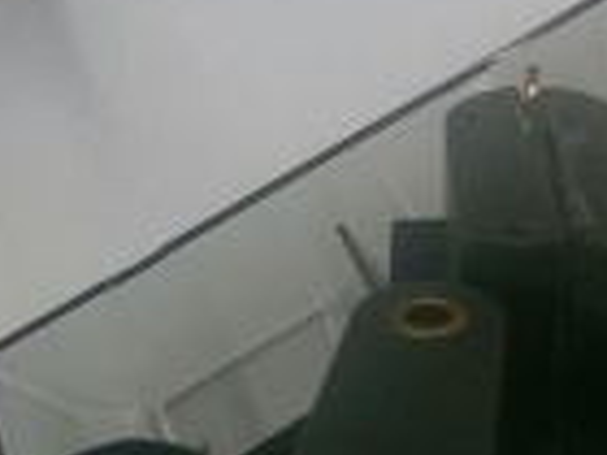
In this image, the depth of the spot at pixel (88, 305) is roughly 158 millimeters.
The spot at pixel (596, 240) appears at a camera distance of 81 millimeters.
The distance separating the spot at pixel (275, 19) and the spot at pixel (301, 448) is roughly 180 millimeters.
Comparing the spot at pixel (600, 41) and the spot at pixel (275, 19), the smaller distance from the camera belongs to the spot at pixel (600, 41).
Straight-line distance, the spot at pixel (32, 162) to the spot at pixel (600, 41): 139 millimeters.
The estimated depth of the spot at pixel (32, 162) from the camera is 234 millimeters.
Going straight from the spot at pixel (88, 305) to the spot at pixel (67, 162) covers 81 millimeters.
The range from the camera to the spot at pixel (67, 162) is 231 millimeters.
